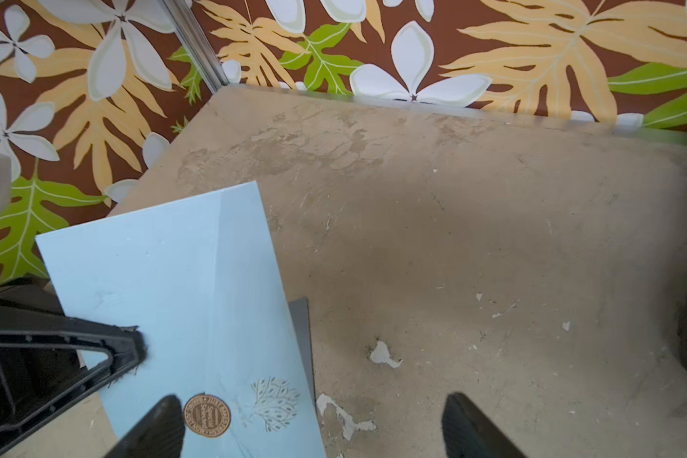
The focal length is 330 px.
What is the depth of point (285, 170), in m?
0.525
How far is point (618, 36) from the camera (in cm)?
34.1
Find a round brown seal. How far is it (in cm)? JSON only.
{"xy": [206, 414], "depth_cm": 17.5}
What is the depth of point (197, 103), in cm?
77.6
